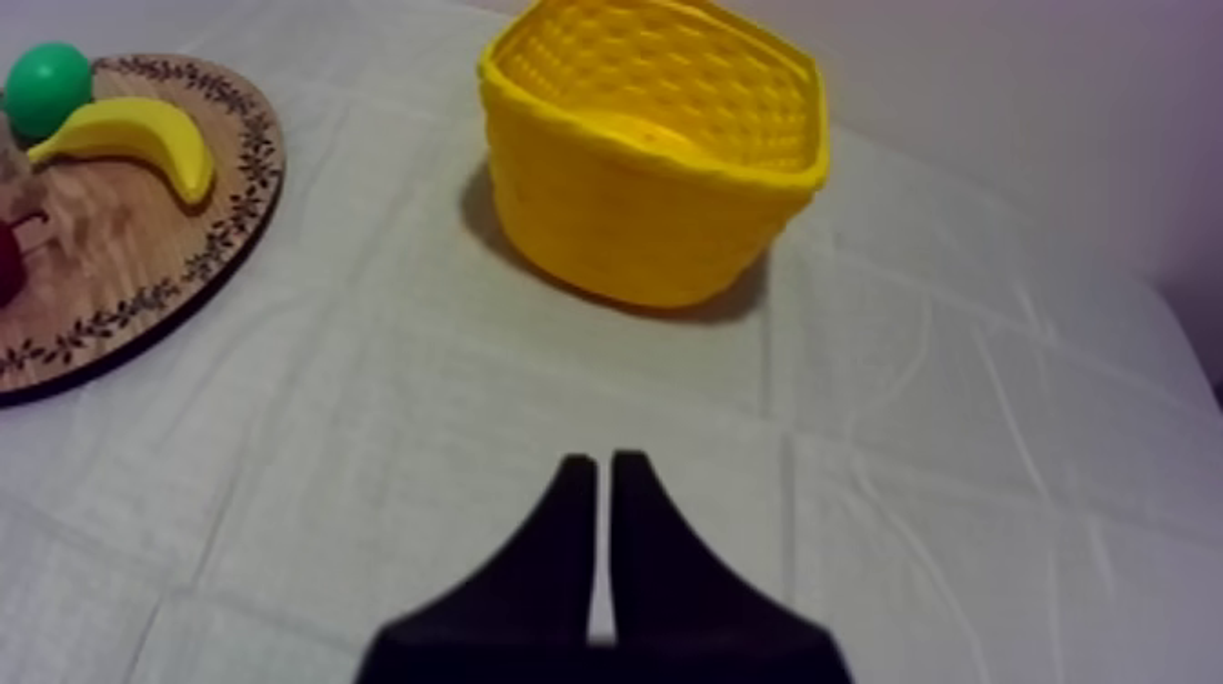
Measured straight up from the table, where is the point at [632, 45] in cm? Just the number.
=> 6.0
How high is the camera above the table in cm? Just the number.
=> 25.7
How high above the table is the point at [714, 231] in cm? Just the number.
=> 6.6
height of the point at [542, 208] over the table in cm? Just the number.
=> 4.6
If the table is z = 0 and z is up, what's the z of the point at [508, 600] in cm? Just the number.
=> 18.0
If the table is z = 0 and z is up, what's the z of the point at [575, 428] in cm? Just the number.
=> 0.0
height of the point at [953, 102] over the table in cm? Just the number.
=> 6.9
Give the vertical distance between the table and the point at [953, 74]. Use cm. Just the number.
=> 9.4
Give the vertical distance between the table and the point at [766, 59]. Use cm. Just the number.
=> 8.7
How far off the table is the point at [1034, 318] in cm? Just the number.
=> 0.0
